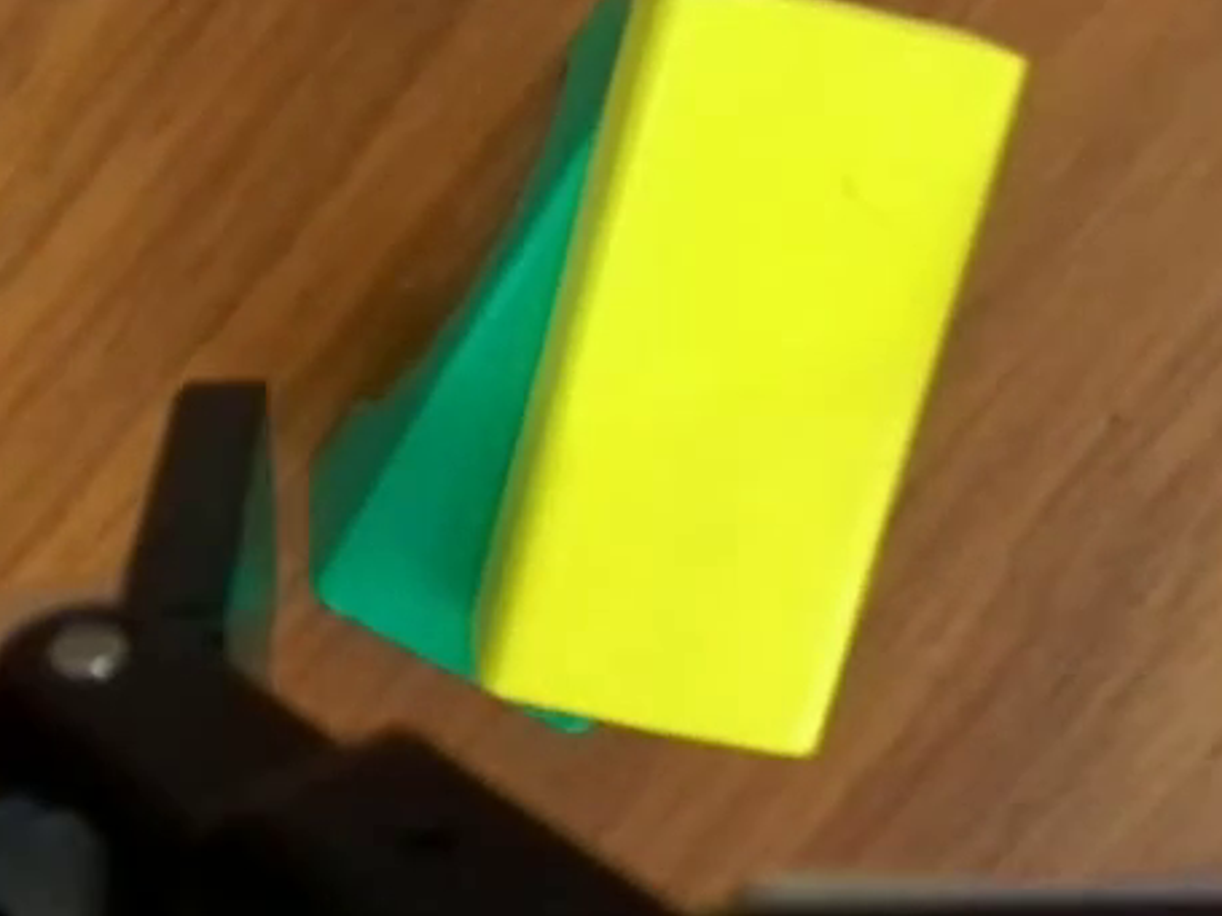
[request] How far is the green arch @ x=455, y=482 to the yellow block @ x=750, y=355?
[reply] around 3.1 cm
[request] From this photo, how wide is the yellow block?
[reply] around 3.1 cm
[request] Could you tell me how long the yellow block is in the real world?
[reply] around 6.2 cm
